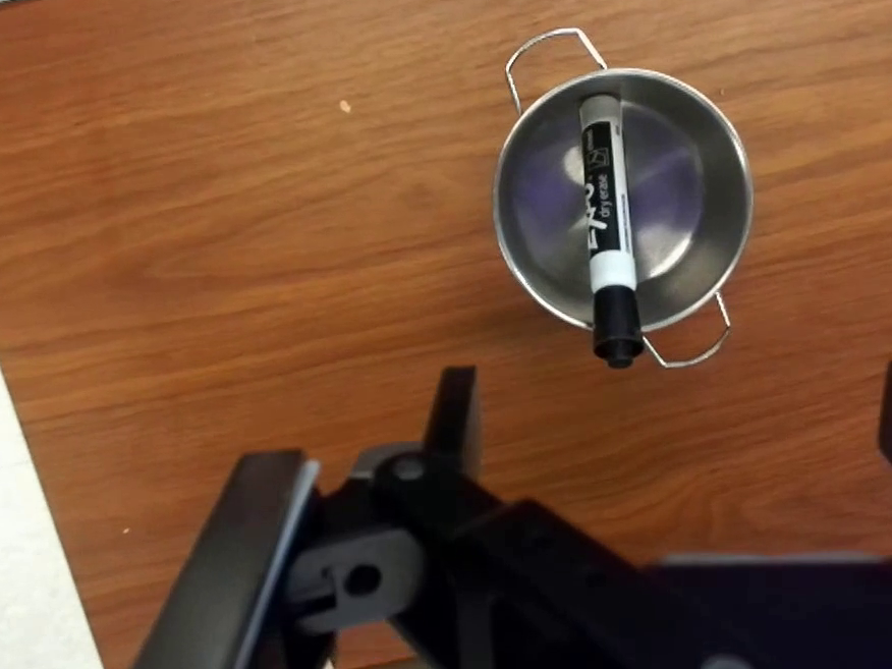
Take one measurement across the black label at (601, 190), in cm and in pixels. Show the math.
Real size ≈ 5.3 cm
Edge pixels: (597, 122), (606, 249)
Size in the image = √((606 - 597)² + (249 - 122)²) = 127 px
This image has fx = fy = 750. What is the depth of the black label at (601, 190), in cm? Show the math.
Distance = focal length · real size / size in the image = 750 · 5.3 / 127 = 31.3 cm
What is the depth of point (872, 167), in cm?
33.4
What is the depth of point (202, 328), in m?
0.345
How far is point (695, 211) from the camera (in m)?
0.326
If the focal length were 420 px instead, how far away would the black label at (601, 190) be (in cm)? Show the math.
Distance = focal length · real size / size in the image = 420 · 5.3 / 127 = 17.5 cm
